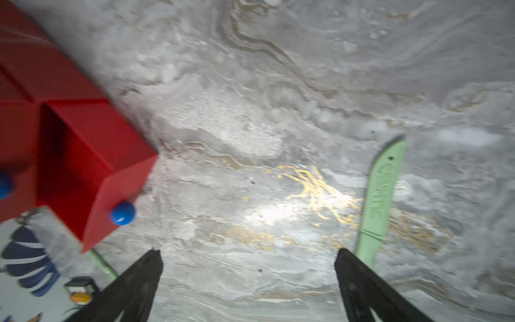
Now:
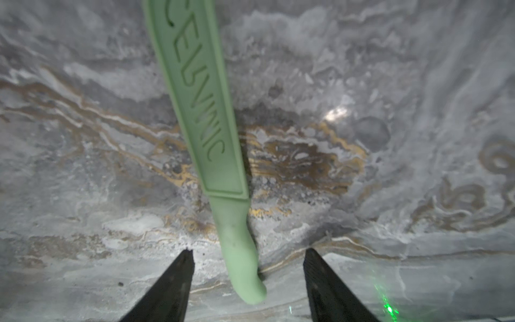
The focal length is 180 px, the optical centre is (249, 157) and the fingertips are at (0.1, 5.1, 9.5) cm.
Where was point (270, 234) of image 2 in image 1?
[382, 264]
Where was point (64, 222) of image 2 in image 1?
[262, 223]
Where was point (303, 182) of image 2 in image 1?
[412, 240]
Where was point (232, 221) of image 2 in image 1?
[368, 249]
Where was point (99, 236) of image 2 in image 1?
[275, 236]
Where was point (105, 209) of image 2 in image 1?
[291, 223]
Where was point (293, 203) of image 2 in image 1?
[403, 249]
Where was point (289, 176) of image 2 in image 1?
[406, 235]
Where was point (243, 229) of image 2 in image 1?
[371, 256]
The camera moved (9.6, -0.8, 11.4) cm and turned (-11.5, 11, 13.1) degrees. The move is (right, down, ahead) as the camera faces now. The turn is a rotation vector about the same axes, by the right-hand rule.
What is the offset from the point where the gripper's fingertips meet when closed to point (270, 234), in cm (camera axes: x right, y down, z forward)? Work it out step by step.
Same point in image 1: (382, 264)
Lens distortion: small
With the camera's turn undone = (382, 264) rotated by (11.5, -11, -13.1) degrees = (341, 189)
Parallax in x = 341 - 270 = 71 px
Pixels from centre = 341 - 249 = 92 px
Depth = (focal length * move right - pixels from centre * move ahead) / parallax = (180 * 9.6 - 92 * 11.4) / 71 = (1728 - 1048.8) / 71 = 679.2 / 71 = 9.6 cm
Right of the camera ~ 1.1 cm
Down from the camera ~ 3.8 cm
Offset = (right, down, depth) - fingertips = (1.1, 3.8, 9.6) - (0.1, 5.1, 9.5) = (1.0, -1.3, 0.1) cm
Between the fingers? maybe
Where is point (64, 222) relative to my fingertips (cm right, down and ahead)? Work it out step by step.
Same point in image 1: (262, 223)
Lens distortion: small
With the camera's turn undone = (262, 223) rotated by (11.5, -11, -13.1) degrees = (238, 184)
Parallax in x = 238 - 64 = 174 px
Pixels from centre = 238 - 249 = -11 px
Depth = (focal length * move right - pixels from centre * move ahead) / parallax = (180 * 9.6 - (-11) * 11.4) / 174 = (1728 - (-125.4)) / 174 = 1853.4 / 174 = 10.7 cm
Right of the camera ~ -11.0 cm
Down from the camera ~ 3.6 cm
Offset = (right, down, depth) - fingertips = (-11.0, 3.6, 10.7) - (0.1, 5.1, 9.5) = (-11.1, -1.5, 1.2) cm
Between the fingers? no
